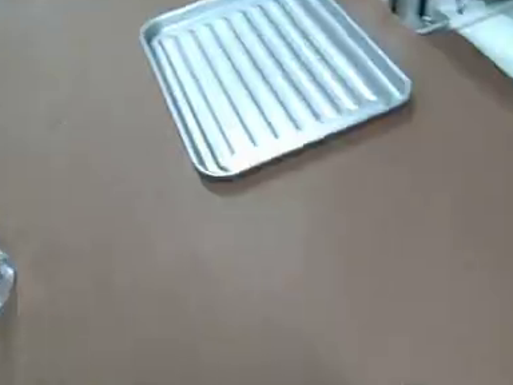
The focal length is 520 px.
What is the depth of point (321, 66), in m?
0.49
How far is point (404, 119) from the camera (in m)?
0.44
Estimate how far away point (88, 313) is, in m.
0.37
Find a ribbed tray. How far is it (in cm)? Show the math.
Pixel: (265, 70)
Opposite edges: (170, 107), (359, 28)
Apparent span = √((359 − 170)² + (107 − 28)²) = 205 px
Actual span ≈ 19.8 cm
Distance from the camera = focal length × actual span / apparent span = 520 × 19.8 / 205 = 50.2 cm
